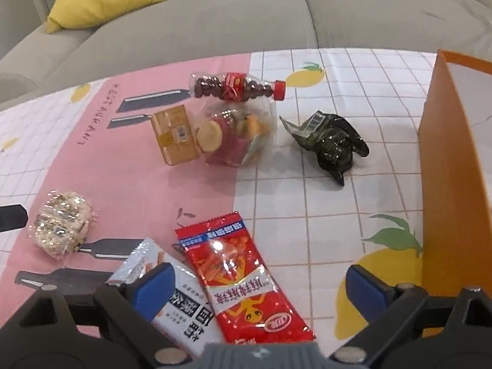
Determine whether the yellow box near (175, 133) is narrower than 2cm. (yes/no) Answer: No
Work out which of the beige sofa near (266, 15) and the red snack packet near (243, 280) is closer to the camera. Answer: The red snack packet
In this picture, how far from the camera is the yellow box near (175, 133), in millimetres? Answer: 322mm
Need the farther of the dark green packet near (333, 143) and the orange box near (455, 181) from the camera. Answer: The dark green packet
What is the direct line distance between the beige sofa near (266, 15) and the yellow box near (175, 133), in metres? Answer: 0.469m
